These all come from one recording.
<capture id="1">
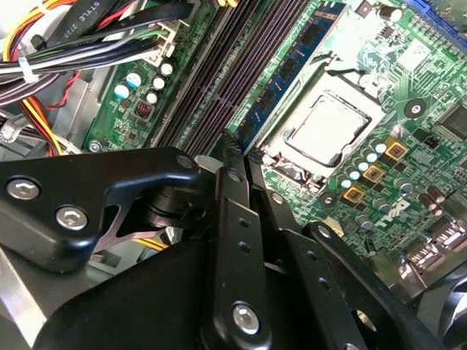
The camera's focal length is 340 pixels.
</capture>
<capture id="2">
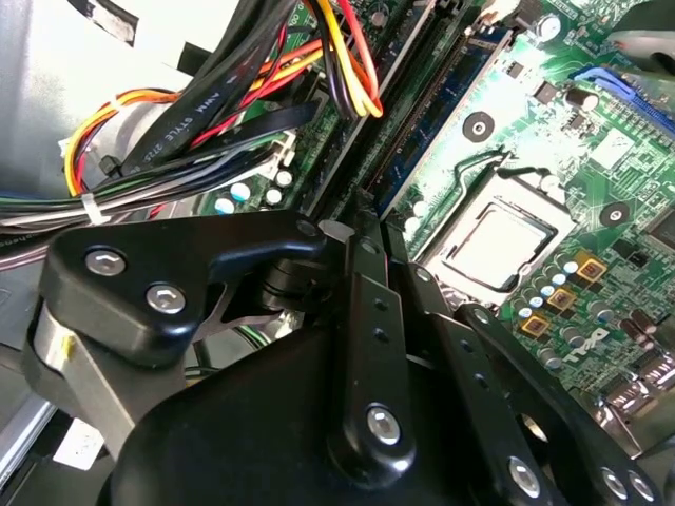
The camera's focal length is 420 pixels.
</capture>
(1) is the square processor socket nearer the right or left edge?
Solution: right
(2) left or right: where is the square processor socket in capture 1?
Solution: right
